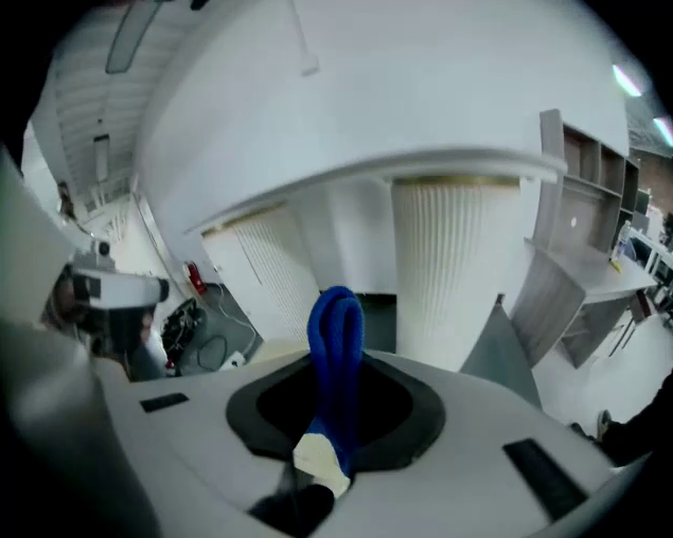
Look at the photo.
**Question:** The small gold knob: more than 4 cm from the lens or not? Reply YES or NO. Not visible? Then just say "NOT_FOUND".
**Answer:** NOT_FOUND

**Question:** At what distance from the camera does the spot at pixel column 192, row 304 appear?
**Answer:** Maybe 129.4 cm.

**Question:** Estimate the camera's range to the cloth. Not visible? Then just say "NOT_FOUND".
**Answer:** Depth: 8.7 cm.

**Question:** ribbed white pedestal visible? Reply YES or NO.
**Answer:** YES

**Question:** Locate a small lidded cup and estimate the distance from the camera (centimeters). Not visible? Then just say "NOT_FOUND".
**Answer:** NOT_FOUND

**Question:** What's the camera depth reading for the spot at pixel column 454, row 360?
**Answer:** Roughly 36.0 cm.

